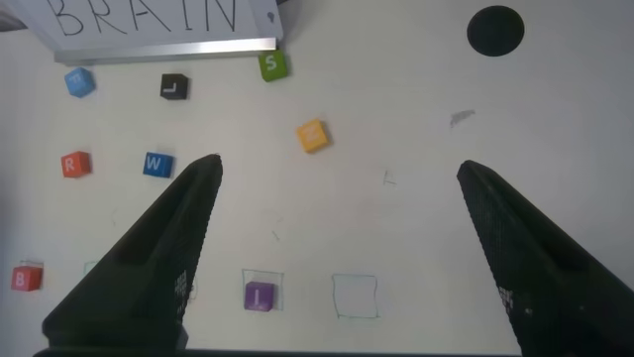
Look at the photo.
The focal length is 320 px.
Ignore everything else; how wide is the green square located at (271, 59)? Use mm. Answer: 30
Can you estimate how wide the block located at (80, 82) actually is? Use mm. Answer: 35
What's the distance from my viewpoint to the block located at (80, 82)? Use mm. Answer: 439
